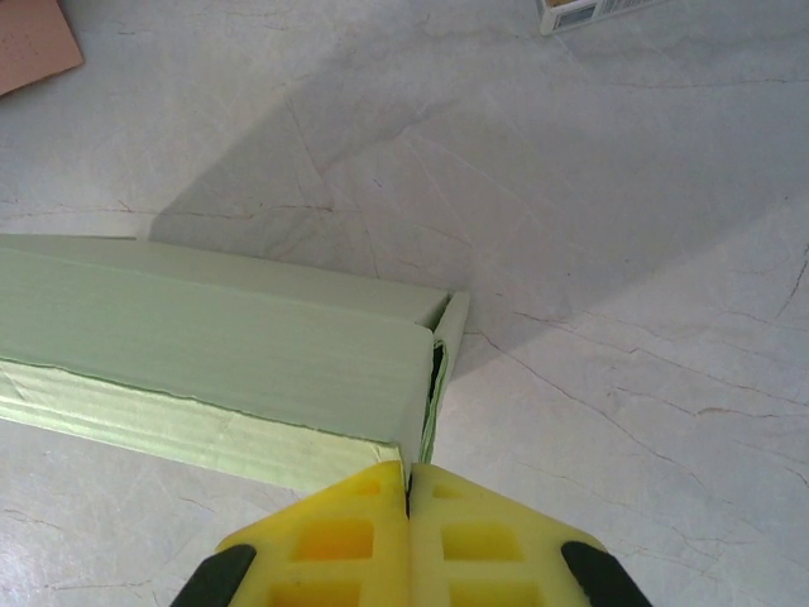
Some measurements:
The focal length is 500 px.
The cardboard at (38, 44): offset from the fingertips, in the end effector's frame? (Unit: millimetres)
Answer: 167 mm left, then 80 mm up, then 187 mm forward.
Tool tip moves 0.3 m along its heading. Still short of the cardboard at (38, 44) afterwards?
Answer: No.
